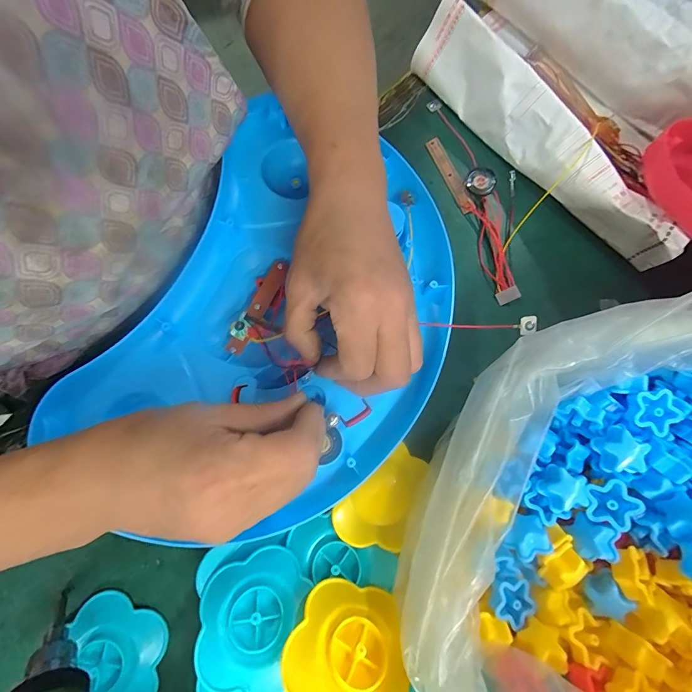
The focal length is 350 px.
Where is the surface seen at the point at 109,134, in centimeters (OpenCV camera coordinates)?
(-10.8, -9.6, 16.2)

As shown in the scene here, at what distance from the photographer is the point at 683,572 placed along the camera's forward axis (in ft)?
0.57

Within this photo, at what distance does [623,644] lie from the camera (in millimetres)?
185

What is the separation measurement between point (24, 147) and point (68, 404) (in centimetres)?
16.3

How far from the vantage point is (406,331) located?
0.21 metres

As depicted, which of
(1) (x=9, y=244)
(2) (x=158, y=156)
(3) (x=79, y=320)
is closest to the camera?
(1) (x=9, y=244)

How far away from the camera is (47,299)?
0.18 m

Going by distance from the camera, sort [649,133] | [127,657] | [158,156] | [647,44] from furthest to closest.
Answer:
[649,133] → [647,44] → [127,657] → [158,156]

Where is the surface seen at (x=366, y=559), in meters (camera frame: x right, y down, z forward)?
(0.014, 0.150, 0.249)

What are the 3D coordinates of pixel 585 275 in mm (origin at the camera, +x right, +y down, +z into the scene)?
(222, -66, 329)

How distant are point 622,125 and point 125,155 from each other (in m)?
0.46

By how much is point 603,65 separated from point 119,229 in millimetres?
456

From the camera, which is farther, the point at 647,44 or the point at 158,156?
the point at 647,44

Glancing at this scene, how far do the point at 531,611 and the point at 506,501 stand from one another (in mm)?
62

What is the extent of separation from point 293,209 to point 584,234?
272mm

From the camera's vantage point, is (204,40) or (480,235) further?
(480,235)

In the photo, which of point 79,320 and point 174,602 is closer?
point 79,320

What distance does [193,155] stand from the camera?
206 millimetres

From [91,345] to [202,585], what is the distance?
19.7cm

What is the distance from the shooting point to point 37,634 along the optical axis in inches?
10.18

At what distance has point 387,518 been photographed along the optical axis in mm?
260

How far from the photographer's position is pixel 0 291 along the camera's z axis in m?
0.17

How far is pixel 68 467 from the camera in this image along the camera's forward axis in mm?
164
